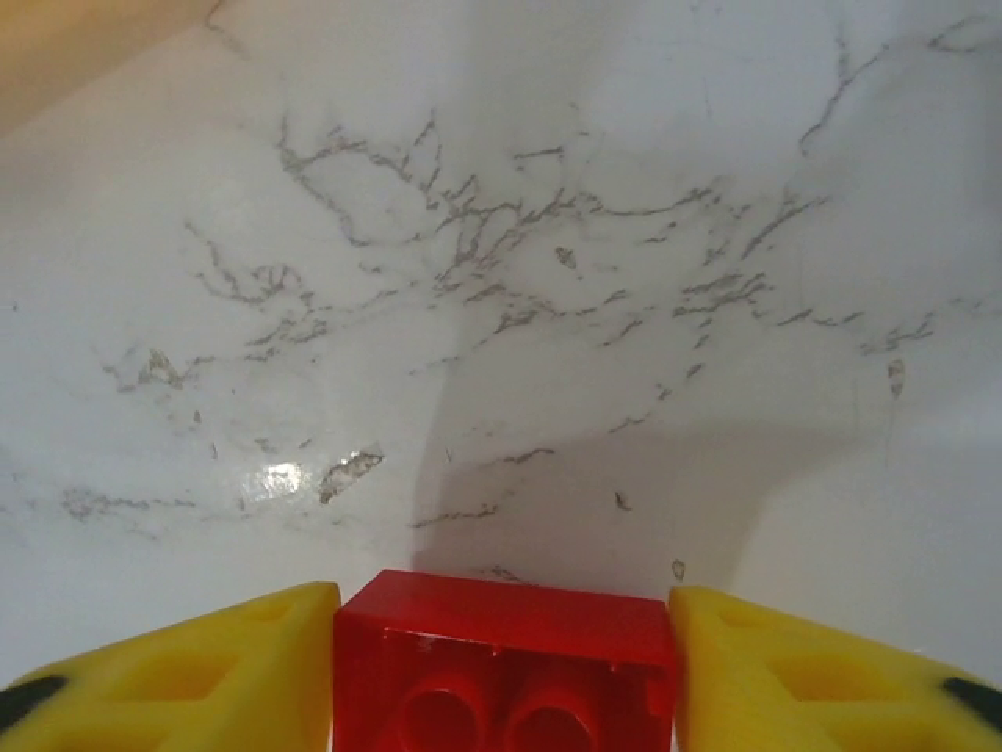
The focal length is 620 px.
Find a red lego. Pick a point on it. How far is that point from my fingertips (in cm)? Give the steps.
Where the fingertips would meet: pixel (504, 619), depth ~ 9.3 cm
Red lego: pixel (504, 666), depth ~ 8.2 cm
Forward = object depth - fingertip depth = 8.2 - 9.3 = -1.1 cm
Right of the fingertips ~ 0.0 cm
Down from the fingertips ~ 0.2 cm
Straight-line distance = sqrt(forward**2 + right**2 + down**2) = sqrt((-1.1)**2 + 0.0**2 + 0.2**2) = 1.1 cm
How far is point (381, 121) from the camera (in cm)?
10.7
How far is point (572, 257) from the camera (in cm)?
10.2
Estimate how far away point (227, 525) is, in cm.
11.7
